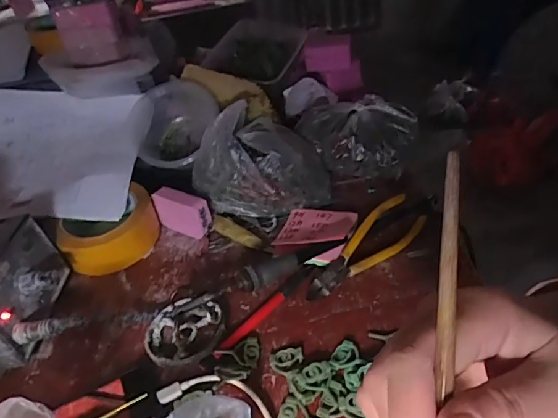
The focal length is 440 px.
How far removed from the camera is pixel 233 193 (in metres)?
0.48

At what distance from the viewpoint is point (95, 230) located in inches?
19.41

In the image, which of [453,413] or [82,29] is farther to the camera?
[82,29]

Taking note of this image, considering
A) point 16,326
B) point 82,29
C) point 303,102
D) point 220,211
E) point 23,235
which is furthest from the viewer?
point 303,102

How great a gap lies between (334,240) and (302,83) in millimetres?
278

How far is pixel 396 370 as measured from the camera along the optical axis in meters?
0.16

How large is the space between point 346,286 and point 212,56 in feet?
1.30

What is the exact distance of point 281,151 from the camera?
1.605ft

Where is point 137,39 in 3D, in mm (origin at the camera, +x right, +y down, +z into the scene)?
(-204, -246, 656)

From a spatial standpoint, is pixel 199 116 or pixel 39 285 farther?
pixel 199 116

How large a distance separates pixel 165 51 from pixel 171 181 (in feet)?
1.00

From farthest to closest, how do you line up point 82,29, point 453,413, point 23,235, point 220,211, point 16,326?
point 82,29
point 220,211
point 23,235
point 16,326
point 453,413

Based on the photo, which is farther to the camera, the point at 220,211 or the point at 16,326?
the point at 220,211

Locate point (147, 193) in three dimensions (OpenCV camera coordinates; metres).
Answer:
(-0.145, -0.017, 0.501)

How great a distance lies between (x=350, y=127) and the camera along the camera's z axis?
1.717ft

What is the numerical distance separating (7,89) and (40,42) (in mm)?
91

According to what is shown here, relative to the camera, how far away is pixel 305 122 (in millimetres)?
569

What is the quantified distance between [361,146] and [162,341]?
0.997ft

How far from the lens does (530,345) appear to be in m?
0.17

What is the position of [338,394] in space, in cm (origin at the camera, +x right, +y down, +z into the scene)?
(4.5, 13.8, 32.8)

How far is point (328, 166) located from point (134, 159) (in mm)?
233

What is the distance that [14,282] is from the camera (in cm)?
39.2

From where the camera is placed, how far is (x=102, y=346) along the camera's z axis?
1.322 ft
